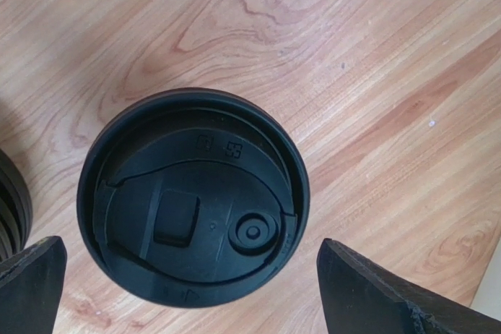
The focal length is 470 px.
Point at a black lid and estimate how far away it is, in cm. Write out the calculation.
Position in the image: (195, 182)
Opposite edges: (80, 179), (307, 217)
Apparent size = sqrt((307 - 80)^2 + (217 - 179)^2) = 230 px
Physical size: about 8.3 cm
Distance = focal length * physical size / apparent size = 470 * 8.3 / 230 = 17.0 cm
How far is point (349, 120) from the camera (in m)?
0.266
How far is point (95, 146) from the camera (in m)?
0.164
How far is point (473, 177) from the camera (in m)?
0.283
